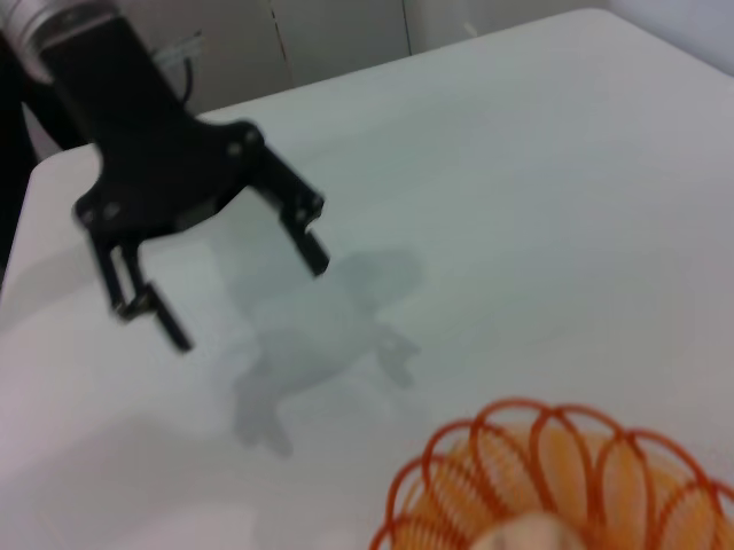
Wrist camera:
- deeper of the spot at x=362, y=142 and the spot at x=137, y=486: The spot at x=362, y=142
- nearest pick (the spot at x=529, y=154, the spot at x=274, y=469): The spot at x=274, y=469
- depth order the spot at x=504, y=338 vs the spot at x=590, y=151 - farther: The spot at x=590, y=151
- camera-to-spot at x=404, y=322 distance: 16.8 in
- the spot at x=529, y=154 ↔ the spot at x=404, y=322 distance: 8.1 in
